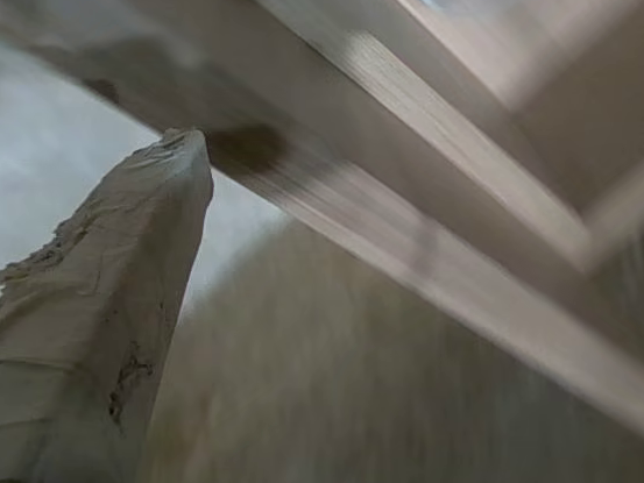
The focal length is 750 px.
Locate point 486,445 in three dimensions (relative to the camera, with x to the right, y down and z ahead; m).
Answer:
(0.115, 0.142, 0.520)

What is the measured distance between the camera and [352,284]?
71.3 cm

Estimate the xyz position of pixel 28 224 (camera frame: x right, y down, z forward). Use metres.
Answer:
(-0.274, -0.018, 0.759)

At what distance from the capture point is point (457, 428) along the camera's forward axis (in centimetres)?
54.4

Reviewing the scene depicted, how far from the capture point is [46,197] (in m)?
0.74

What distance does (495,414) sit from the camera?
525 millimetres

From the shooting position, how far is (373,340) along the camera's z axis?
65.7 centimetres

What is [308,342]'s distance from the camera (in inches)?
28.34

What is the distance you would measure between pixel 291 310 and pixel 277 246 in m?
0.10

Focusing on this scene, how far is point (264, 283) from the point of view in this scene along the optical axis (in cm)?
82.1

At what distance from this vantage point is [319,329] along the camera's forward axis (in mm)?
716

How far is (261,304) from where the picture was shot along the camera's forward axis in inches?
31.80

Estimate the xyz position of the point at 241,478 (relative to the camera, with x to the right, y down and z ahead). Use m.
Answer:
(-0.068, 0.209, 0.692)
